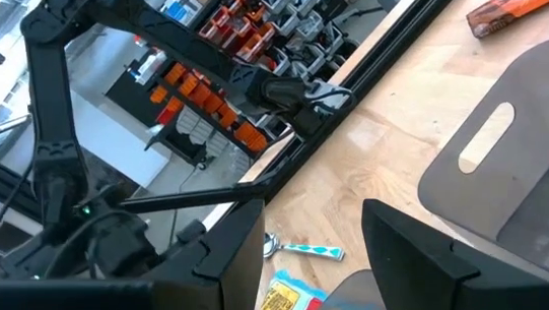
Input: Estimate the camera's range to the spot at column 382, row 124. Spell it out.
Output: four hundred forty-three millimetres
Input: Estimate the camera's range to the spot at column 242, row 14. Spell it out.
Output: two thousand twenty-six millimetres
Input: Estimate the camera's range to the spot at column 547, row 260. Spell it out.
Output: two hundred millimetres
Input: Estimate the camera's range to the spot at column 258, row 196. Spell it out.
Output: five hundred forty-nine millimetres
